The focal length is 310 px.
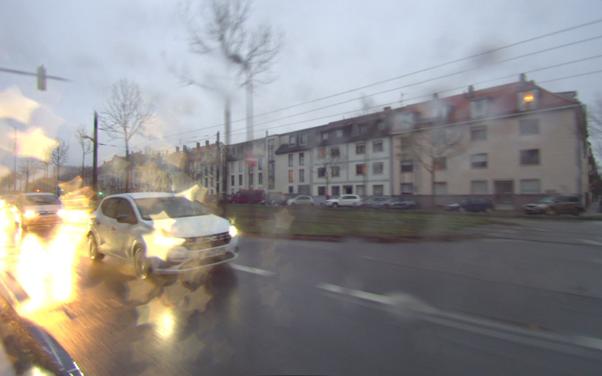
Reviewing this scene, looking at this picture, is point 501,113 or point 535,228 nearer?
point 535,228

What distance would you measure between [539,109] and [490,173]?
7.32m

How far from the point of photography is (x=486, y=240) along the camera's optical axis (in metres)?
8.58

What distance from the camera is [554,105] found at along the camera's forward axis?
3038cm

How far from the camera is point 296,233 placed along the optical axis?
9698 millimetres

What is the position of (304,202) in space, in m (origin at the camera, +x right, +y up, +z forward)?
(1.07, -2.00, 40.29)

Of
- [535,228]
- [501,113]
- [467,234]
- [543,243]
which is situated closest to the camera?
[543,243]

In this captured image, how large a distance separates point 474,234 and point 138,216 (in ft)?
29.5

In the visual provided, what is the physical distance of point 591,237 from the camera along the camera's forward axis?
29.6ft

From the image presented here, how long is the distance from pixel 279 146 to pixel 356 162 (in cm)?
3603

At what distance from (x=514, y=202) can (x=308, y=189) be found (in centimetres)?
2891

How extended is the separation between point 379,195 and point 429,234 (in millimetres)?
35599

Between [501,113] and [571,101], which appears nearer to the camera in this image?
[571,101]

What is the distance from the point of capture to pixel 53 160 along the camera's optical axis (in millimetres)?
40177

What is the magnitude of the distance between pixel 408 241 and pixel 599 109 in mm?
24106

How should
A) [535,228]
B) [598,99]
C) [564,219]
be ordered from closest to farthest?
[535,228] → [564,219] → [598,99]

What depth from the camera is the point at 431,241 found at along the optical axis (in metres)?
8.54

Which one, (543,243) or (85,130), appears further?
(85,130)

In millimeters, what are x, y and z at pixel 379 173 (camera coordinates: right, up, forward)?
(11647, 1821, 43597)

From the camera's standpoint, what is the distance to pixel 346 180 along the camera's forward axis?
156 feet

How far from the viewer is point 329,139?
169 ft

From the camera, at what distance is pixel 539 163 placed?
31337mm

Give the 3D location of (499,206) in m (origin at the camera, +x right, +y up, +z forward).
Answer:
(22.21, -2.11, 34.16)
